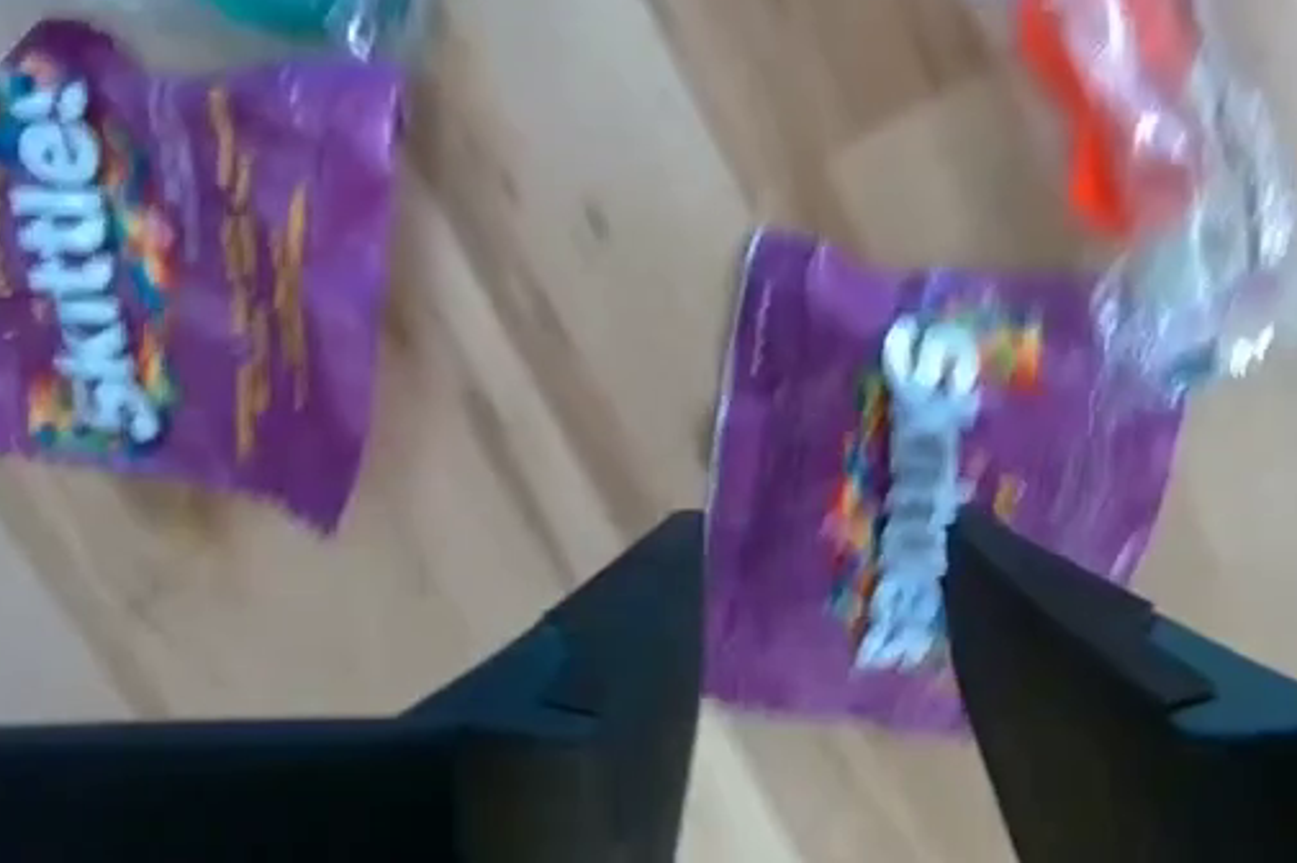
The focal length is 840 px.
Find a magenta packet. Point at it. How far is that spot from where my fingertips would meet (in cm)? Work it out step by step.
Where the fingertips would meet: at (830, 546), depth ≈ 10.9 cm
Magenta packet: at (160, 206), depth ≈ 12.9 cm
Forward = object depth - fingertip depth = 12.9 - 10.9 = 2.0 cm
Right of the fingertips ≈ -10.2 cm
Down from the fingertips ≈ -4.9 cm
Total distance = sqrt(forward^2 + right^2 + down^2) = sqrt(2.0^2 + (-10.2)^2 + (-4.9)^2) = 11.5 cm
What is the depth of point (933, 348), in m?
0.131
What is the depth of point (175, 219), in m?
0.129
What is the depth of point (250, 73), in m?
0.124
